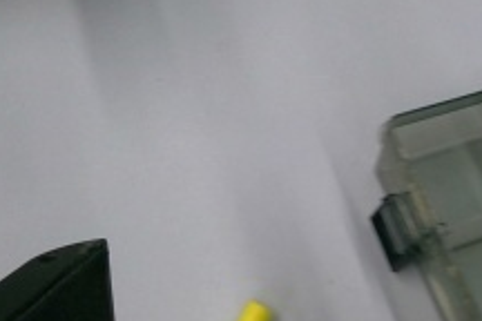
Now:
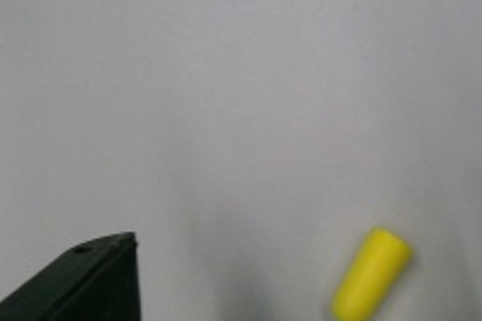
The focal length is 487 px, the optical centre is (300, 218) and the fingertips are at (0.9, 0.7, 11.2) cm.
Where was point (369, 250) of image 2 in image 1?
[246, 314]
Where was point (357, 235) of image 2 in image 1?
[239, 305]
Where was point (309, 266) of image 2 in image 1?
out of view
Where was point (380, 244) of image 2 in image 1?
[253, 310]
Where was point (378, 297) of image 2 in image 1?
out of view
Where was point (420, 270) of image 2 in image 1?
out of view
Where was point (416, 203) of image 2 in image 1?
[277, 283]
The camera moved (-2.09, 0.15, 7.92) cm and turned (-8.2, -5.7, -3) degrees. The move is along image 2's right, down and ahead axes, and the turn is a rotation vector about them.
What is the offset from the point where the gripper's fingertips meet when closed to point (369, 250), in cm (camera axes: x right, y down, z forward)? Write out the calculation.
Match in image 1: (246, 314)
Lens distortion: small
Without the rotation = (246, 314) rotated by (8.2, 5.7, 3) degrees = (292, 241)
Disparity in x = 292 - 369 = -77 px
Pixels from centre = 292 - 300 = -8 px
Depth = (focal length * move right - pixels from centre * move ahead) / disparity = (487 * (-2.09) - (-8) * 7.92) / (-77) = (-1017.83 - (-63.36)) / (-77) = -954.47 / (-77) = 12.4 cm
Right of the camera = (x - centre x) * depth / focal length = (369 - 300) * 12.4 / 487 = 1.8 cm
Down from the camera = (y - centre y) * depth / focal length = (250 - 218) * 12.4 / 487 = 0.8 cm
Offset = (right, down, depth) - fingertips = (1.8, 0.8, 12.4) - (0.9, 0.7, 11.2) = (0.9, 0.1, 1.2) cm
Between the fingers? maybe
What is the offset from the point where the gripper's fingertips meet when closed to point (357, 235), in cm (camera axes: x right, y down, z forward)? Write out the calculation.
Match in image 1: (239, 305)
Lens distortion: small
Without the rotation = (239, 305) rotated by (8.2, 5.7, 3) degrees = (286, 232)
Disparity in x = 286 - 357 = -71 px
Pixels from centre = 286 - 300 = -14 px
Depth = (focal length * move right - pixels from centre * move ahead) / disparity = (487 * (-2.09) - (-14) * 7.92) / (-71) = (-1017.83 - (-110.88)) / (-71) = -906.95 / (-71) = 12.8 cm
Right of the camera = (x - centre x) * depth / focal length = (357 - 300) * 12.8 / 487 = 1.5 cm
Down from the camera = (y - centre y) * depth / focal length = (235 - 218) * 12.8 / 487 = 0.4 cm
Offset = (right, down, depth) - fingertips = (1.5, 0.4, 12.8) - (0.9, 0.7, 11.2) = (0.6, -0.3, 1.6) cm
Between the fingers? no
